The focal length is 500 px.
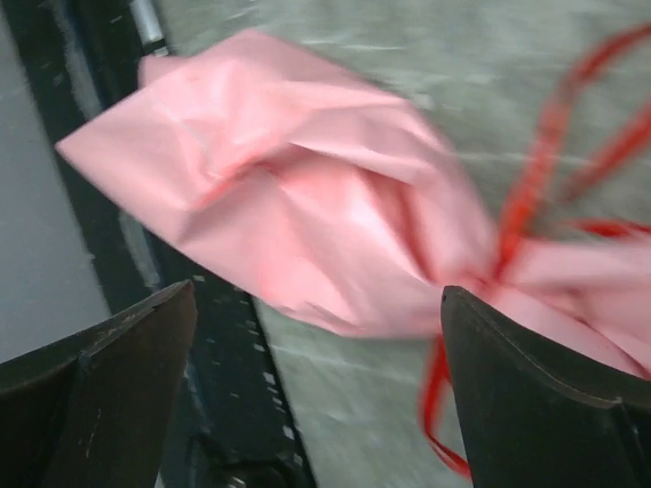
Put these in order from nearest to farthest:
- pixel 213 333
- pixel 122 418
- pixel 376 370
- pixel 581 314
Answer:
pixel 122 418 < pixel 581 314 < pixel 376 370 < pixel 213 333

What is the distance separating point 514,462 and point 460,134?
182mm

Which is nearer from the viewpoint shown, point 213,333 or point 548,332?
point 548,332

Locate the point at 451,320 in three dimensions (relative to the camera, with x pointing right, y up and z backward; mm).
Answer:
(35, -21, -137)

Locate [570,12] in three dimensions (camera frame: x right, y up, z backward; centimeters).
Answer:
(10.9, 10.3, -21.4)

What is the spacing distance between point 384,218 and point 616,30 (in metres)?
0.132

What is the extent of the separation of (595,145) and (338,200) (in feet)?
0.397

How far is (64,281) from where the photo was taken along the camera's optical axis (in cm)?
37.3

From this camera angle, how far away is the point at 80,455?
3.37 inches

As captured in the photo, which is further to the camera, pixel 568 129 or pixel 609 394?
pixel 568 129

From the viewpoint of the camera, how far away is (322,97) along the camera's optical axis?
21.8cm

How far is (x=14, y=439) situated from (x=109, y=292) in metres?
0.307

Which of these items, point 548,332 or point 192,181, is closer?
point 548,332

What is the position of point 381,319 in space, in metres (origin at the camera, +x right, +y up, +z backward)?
(0.024, -0.033, -0.215)

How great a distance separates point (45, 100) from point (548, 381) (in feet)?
1.217

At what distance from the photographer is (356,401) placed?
29.8 centimetres

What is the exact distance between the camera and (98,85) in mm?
323

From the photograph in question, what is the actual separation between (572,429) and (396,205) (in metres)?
0.137

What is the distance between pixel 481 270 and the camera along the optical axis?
200 millimetres

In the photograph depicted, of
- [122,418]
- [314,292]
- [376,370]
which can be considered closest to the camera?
[122,418]

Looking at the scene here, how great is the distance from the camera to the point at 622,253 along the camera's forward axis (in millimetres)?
173

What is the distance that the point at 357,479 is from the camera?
1.013 ft

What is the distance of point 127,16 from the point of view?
1.003ft
